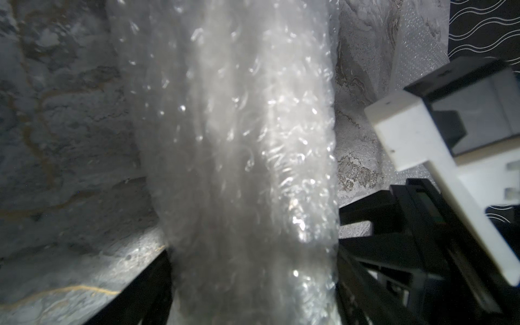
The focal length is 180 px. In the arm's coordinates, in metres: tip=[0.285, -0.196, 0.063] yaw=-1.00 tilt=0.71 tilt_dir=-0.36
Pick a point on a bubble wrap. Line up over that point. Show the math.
Bubble wrap: pixel (228, 72)
Going straight down, the gripper lands at: (257, 258)
Offset right in the image ≈ -0.025 m
Offset up in the image ≈ 0.077 m
Image right, in the arm's axes = (cos(yaw), sin(yaw)) = (cos(-1.00), sin(-1.00)) = (0.540, -0.841)
Image up, in the arm's axes = (-sin(yaw), cos(yaw)) = (0.841, 0.540)
Move = offset right × image right + offset up × image up = -0.025 × (0.540, -0.841) + 0.077 × (0.841, 0.540) = (0.051, 0.063) m
Target = tip + move = (0.285, -0.196) + (0.051, 0.063) = (0.336, -0.133) m
Distance to move = √(0.051² + 0.063²) = 0.081 m
Lined up already (within 0.02 m)? 0.081 ≥ 0.02, so no
